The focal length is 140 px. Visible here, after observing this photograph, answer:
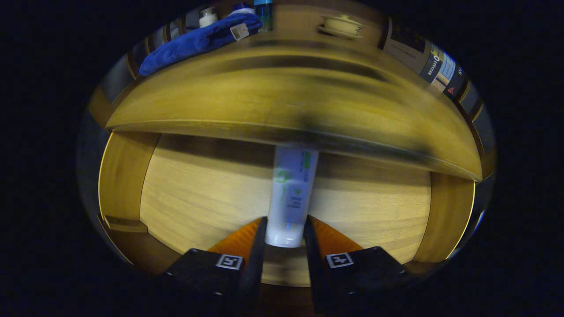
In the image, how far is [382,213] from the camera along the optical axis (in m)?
0.145

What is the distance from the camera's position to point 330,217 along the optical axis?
146mm

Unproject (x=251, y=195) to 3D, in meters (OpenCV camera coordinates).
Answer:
(-0.040, 0.042, 0.161)

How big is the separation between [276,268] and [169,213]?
0.600 feet

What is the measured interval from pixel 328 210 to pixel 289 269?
11.2cm

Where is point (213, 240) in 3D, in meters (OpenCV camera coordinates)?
(-0.098, 0.118, 0.152)

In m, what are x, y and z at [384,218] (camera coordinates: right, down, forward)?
(0.130, 0.082, 0.144)

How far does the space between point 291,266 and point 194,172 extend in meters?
0.193

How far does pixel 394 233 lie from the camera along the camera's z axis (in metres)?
0.140

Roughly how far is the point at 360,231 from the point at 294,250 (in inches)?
3.36

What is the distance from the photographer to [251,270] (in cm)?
5.5

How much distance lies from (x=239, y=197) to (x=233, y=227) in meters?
0.047

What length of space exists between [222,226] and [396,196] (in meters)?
0.233

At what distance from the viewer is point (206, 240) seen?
0.499 feet

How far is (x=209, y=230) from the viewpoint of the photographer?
15.4cm

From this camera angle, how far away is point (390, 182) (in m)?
0.151

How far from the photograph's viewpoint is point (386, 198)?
148 millimetres

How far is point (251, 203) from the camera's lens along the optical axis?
0.525 feet
